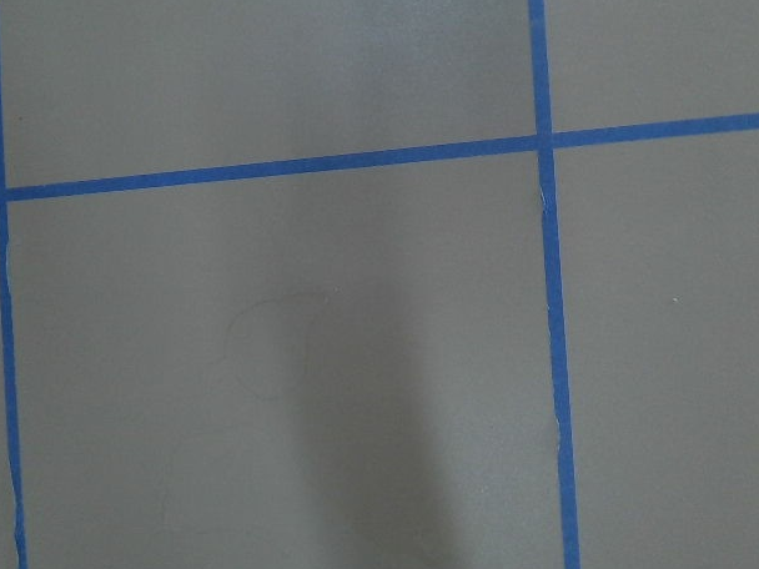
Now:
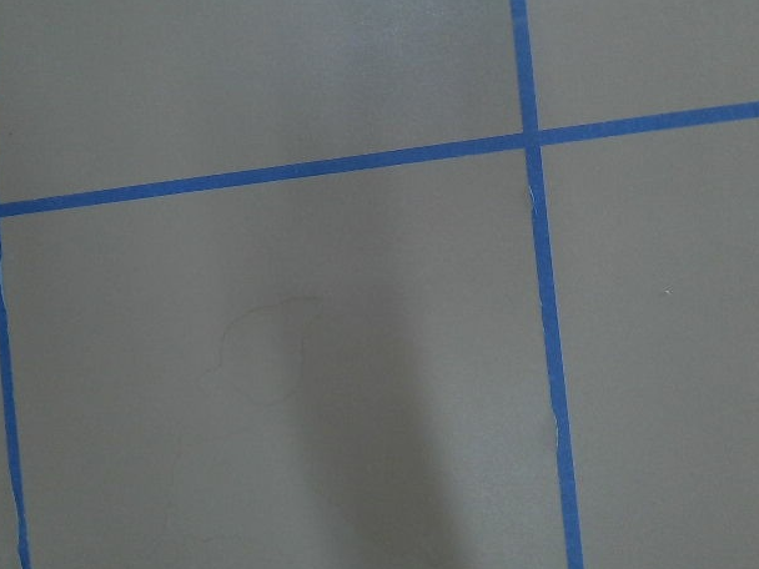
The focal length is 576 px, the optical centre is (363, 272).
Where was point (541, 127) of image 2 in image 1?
[554, 130]
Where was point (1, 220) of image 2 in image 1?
[9, 204]
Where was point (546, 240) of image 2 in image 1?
[555, 243]
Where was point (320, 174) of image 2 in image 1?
[330, 169]
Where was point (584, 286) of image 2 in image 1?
[592, 291]
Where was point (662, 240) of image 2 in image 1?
[672, 247]
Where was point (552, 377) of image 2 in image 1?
[556, 381]
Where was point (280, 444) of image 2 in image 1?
[281, 439]
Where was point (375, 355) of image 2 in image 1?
[379, 352]
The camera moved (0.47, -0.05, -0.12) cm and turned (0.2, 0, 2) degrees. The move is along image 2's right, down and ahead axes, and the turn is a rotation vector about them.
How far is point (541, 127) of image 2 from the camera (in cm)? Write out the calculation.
Match in image 1: (554, 130)
Lens distortion: small
Without the rotation = (554, 130) rotated by (-0.2, 0, -2) degrees = (549, 126)
Shift in x = 549 - 541 = 8 px, too small to triangulate
Depth by eye ≈ 38.3 cm
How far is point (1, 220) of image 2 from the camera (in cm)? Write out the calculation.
Match in image 1: (9, 204)
Lens distortion: small
Without the rotation = (9, 204) rotated by (-0.2, 0, -2) degrees = (7, 218)
Shift in x = 7 - 1 = 6 px, too small to triangulate
Depth by eye ≈ 44.0 cm
